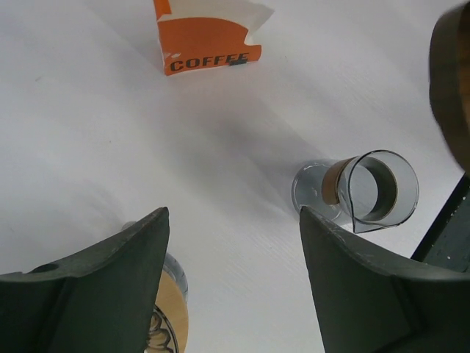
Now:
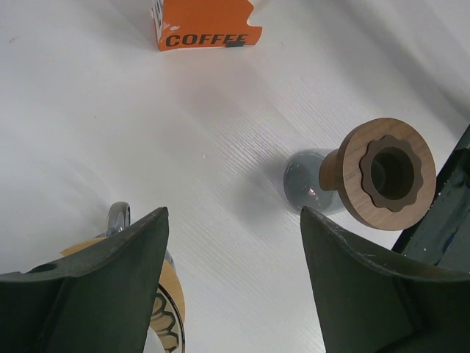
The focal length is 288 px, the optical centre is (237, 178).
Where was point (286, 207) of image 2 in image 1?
[294, 218]
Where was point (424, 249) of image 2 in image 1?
[448, 257]
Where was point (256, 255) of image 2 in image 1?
[266, 265]
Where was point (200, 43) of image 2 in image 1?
[204, 65]
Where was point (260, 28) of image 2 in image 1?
[259, 46]
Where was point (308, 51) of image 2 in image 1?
[312, 61]
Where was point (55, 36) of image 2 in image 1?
[74, 71]
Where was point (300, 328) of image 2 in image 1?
[313, 338]
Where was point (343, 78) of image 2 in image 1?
[350, 85]
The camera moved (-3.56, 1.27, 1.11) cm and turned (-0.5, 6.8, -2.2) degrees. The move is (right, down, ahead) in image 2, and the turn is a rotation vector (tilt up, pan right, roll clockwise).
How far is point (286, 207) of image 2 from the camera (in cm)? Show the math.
Same point in image 1: (294, 218)
Lens distortion: small
With the camera's turn undone = (294, 218) rotated by (0.5, -6.8, 2.2) degrees = (258, 216)
Shift in x = 258 - 286 = -28 px
Pixels from centre = 258 - 237 = 21 px
Depth = (focal length · move right - pixels from centre · move ahead) / shift = (288 · (-3.56) - 21 · 1.11) / (-28) = (-1025.28 - 23.31) / (-28) = -1048.59 / (-28) = 37.4 cm
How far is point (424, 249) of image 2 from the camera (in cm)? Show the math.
Same point in image 1: (448, 257)
Lens distortion: small
With the camera's turn undone = (448, 257) rotated by (0.5, -6.8, 2.2) degrees = (396, 255)
Shift in x = 396 - 424 = -28 px
Pixels from centre = 396 - 237 = 159 px
Depth = (focal length · move right - pixels from centre · move ahead) / shift = (288 · (-3.56) - 159 · 1.11) / (-28) = (-1025.28 - 176.49) / (-28) = -1201.77 / (-28) = 42.9 cm
